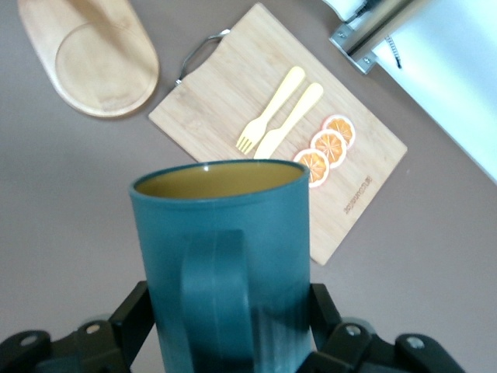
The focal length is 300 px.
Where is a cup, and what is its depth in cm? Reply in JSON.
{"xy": [223, 225], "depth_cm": 10.3}
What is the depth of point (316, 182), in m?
0.444
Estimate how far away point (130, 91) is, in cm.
40.4
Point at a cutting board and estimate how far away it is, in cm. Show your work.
Position in the image: (92, 44)
Endpoints: (46, 70), (140, 23)
Apparent span = √((140 − 46)² + (70 − 23)²) = 105 px
True span ≈ 13.8 cm
Depth = focal length × true span ÷ apparent span = 300 × 13.8 ÷ 105 = 39.4 cm
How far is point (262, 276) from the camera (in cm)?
11.0
